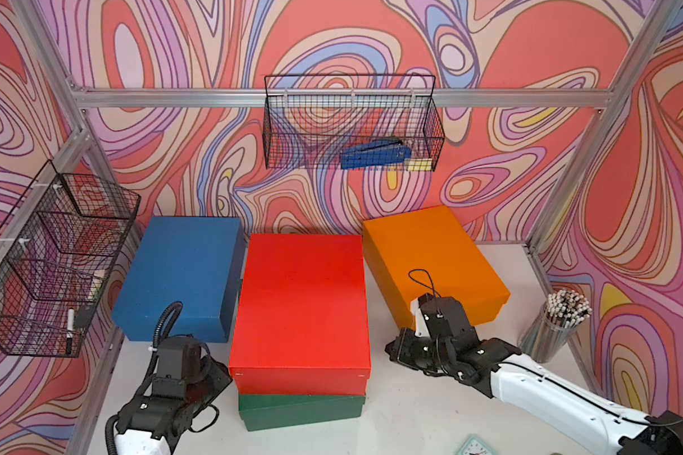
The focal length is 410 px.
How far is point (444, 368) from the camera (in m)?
0.694
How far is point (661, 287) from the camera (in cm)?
80.2
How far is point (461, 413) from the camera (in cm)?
91.0
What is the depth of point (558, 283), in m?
1.172
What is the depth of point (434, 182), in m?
1.121
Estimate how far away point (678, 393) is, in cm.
76.6
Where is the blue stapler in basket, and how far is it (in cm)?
(385, 151), 87.8 cm
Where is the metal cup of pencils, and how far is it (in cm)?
(564, 309), 85.5 cm
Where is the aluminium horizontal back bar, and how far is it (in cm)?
(590, 99), 91.7 cm
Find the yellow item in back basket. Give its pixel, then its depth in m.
(414, 164), 0.859 m
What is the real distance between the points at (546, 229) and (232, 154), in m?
0.915
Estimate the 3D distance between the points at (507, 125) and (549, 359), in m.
0.572
